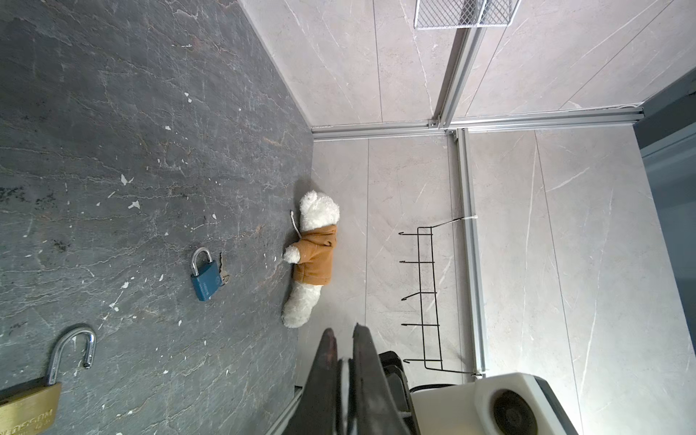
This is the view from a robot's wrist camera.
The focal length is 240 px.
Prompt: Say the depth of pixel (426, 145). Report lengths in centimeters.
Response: Pixel (426, 145) sits about 78.2 cm away.

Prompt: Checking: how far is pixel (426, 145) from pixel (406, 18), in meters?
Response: Somewhere around 0.380 m.

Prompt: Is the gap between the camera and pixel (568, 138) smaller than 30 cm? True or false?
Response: false

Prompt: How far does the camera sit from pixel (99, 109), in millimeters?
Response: Approximately 214 mm.

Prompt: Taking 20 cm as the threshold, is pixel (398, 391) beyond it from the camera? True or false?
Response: false

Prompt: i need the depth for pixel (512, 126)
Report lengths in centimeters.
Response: Approximately 73.0 cm.

